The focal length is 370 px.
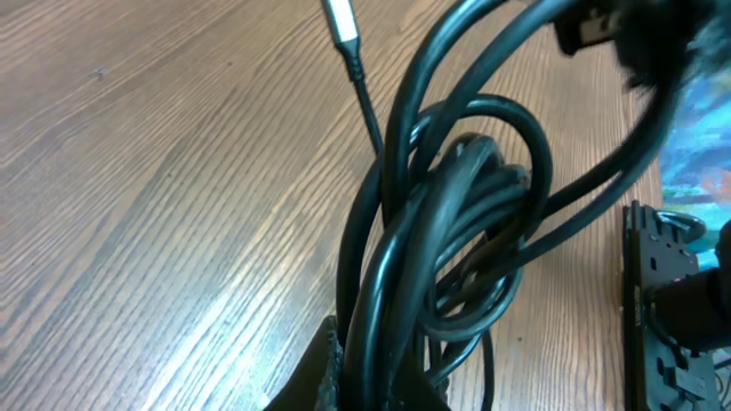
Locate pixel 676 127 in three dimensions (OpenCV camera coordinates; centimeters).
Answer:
(64.6, -16.4, 76.5)

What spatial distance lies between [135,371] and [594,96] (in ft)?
2.23

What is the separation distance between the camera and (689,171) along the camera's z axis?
0.83m

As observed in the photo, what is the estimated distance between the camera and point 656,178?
19.97 inches

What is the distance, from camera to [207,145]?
0.38m

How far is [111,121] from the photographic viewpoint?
0.36m

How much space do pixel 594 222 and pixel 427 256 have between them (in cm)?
44.1

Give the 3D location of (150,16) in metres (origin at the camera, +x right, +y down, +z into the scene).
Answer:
(-0.267, -0.234, 0.454)

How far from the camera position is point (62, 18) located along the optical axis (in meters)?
0.42

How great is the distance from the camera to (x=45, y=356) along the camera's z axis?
0.842ft

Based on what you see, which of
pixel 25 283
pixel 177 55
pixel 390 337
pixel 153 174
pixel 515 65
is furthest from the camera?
pixel 515 65

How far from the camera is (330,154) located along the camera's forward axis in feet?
1.32

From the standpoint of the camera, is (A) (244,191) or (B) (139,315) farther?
(A) (244,191)

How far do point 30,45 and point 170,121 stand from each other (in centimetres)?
17.7

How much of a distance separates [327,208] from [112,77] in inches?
10.78

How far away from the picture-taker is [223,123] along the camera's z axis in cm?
39.4

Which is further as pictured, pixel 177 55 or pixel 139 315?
pixel 177 55
